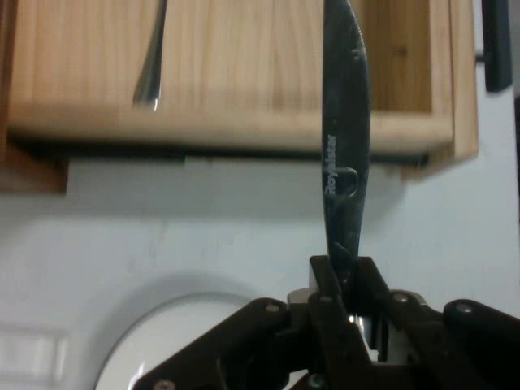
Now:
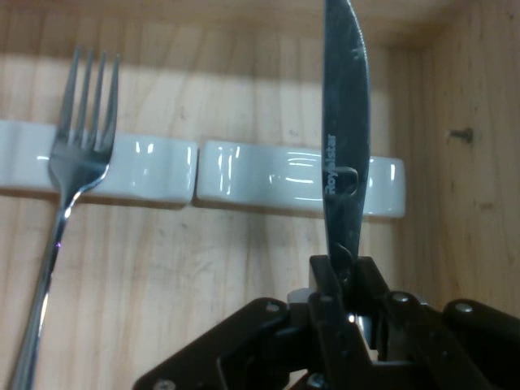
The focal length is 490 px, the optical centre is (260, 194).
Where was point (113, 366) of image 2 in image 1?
[194, 52]
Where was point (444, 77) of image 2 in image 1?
out of view
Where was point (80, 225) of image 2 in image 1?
out of view
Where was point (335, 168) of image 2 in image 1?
moved
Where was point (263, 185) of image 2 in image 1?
out of view
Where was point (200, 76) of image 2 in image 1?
out of view
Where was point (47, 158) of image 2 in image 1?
out of view
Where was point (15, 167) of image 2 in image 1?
out of view
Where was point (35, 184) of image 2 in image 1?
out of view
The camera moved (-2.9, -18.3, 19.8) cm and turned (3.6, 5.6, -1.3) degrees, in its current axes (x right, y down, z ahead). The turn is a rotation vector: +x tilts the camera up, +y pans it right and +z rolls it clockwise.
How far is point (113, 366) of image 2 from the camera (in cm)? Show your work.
Match in image 1: (194, 52)
Lens distortion: small
Corrected for the turn = (194, 52) rotated by (-3.6, -5.6, 1.3) degrees = (149, 81)
Parallax in y = 81 − 366 = -285 px
Pixels from centre = 81 − 194 = -113 px
Depth = (focal length × move down − pixels from centre × move ahead) ÷ parallax = (490 × (-18.3) − (-113) × 19.8) ÷ (-285) = (-8967 − (-2237.4)) ÷ (-285) = -6729.6 ÷ (-285) = 23.6 cm
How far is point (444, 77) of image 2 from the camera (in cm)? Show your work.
Match in image 1: out of view, so can't triangulate
Depth ≈ 27.7 cm
